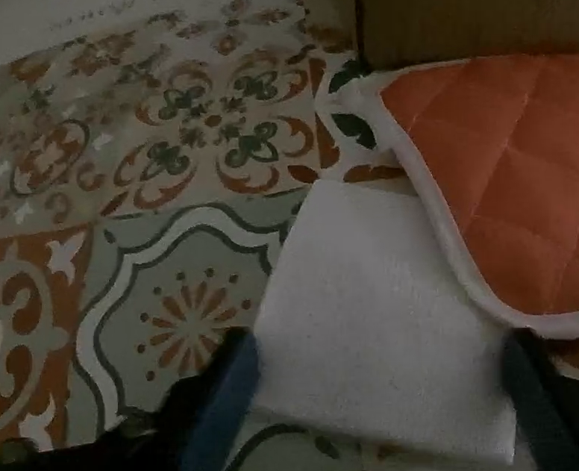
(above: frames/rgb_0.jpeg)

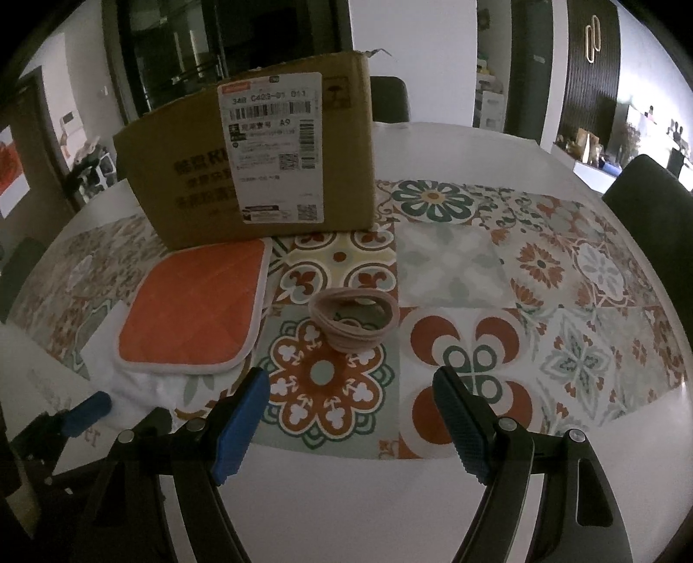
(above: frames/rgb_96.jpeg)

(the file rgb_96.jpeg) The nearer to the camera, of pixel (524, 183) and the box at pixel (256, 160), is the box at pixel (256, 160).
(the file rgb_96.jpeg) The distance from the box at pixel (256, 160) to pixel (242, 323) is 12.4cm.
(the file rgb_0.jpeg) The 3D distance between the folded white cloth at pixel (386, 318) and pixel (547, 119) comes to 10.8cm.
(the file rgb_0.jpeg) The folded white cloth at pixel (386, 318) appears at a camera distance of 12.7cm.
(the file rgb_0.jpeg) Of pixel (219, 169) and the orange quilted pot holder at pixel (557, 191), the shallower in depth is the orange quilted pot holder at pixel (557, 191).
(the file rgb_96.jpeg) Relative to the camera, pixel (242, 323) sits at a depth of 17.8cm.
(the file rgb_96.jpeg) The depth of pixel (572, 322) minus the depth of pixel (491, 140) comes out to -25.4cm.
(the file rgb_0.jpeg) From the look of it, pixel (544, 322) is 11.2cm from the camera.
